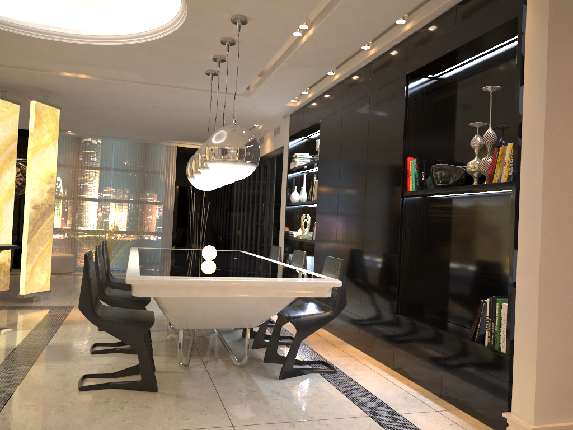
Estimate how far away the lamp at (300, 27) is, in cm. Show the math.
Edge pixels: (308, 20), (294, 36)
Real span ~ 16.9 cm
Span in the image = sqrt((308 - 294)**2 + (36 - 20)**2) = 21 px
Focal length ~ 500 px
Depth = focal length * real span / span in the image = 500 * 16.9 / 21 = 402.4 cm
